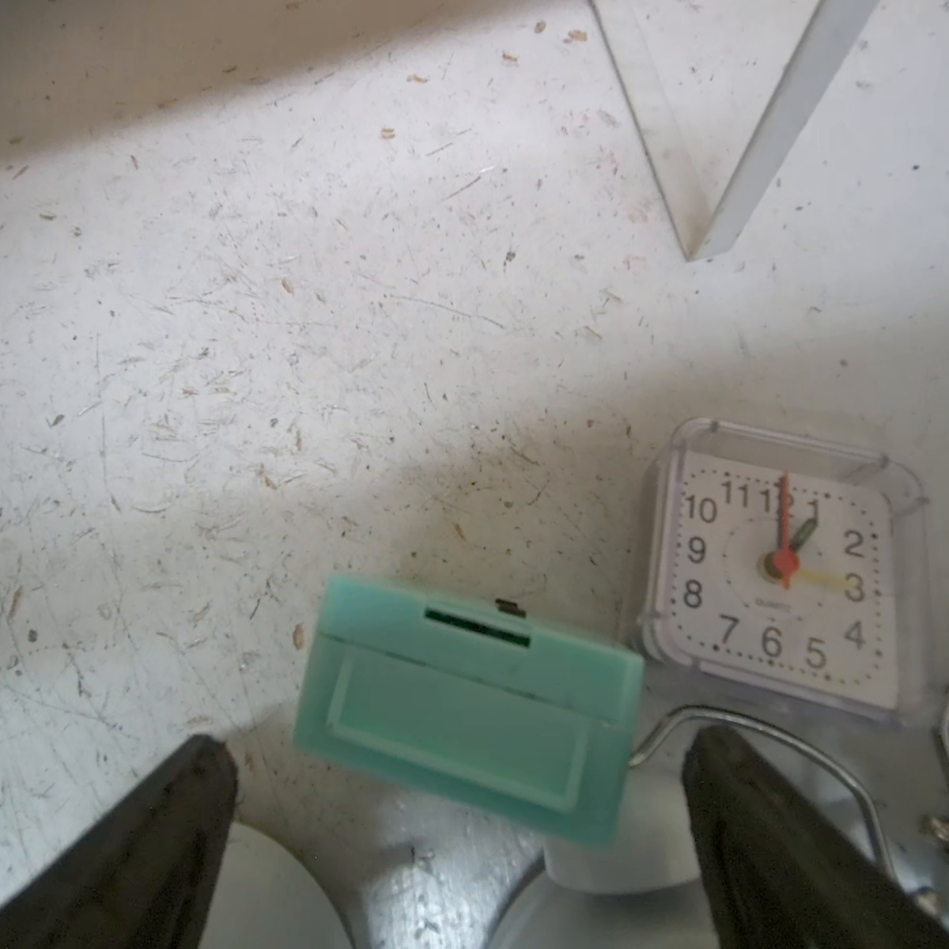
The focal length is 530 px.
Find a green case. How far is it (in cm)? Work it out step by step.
Position in the image: (482, 706)
Edges: (312, 646), (630, 752)
Span in pixels = sqrt((630 - 312)^2 + (752 - 646)^2) = 335 px
Physical span: about 6.2 cm
Distance from the camera = focal length * physical span / span in pixels = 530 * 6.2 / 335 = 9.8 cm
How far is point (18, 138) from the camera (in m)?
0.226
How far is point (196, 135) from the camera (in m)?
0.216
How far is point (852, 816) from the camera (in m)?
0.137
